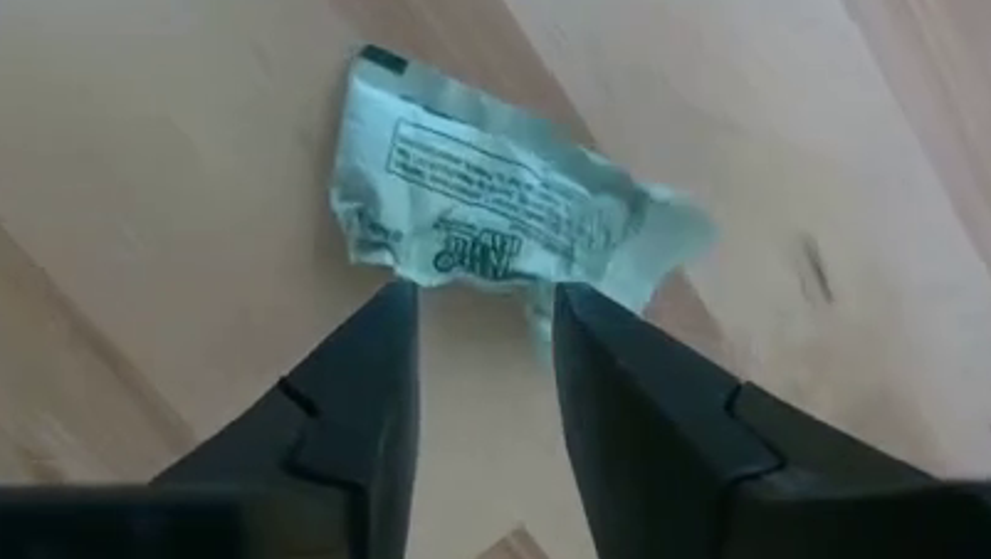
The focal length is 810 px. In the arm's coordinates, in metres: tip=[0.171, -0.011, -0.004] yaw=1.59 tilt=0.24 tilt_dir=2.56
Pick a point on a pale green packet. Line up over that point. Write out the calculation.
Pale green packet: pixel (473, 201)
Spot straight below the gripper: (488, 302)
Offset right in the image ≈ -0.003 m
Offset up in the image ≈ 0.015 m
Image right, in the arm's axes = (cos(yaw), sin(yaw)) = (cos(1.59), sin(1.59)) = (-0.019, 1.000)
Image up, in the arm's axes = (-sin(yaw), cos(yaw)) = (-1.000, -0.019)
Move = offset right × image right + offset up × image up = -0.003 × (-0.019, 1.000) + 0.015 × (-1.000, -0.019) = (-0.015, -0.003) m
New position = tip + move = (0.171, -0.011) + (-0.015, -0.003) = (0.156, -0.014) m
Distance to move = √((-0.015)² + (-0.003)²) = 0.015 m
Lined up already (within 0.02 m)? 0.015 < 0.02, so yes
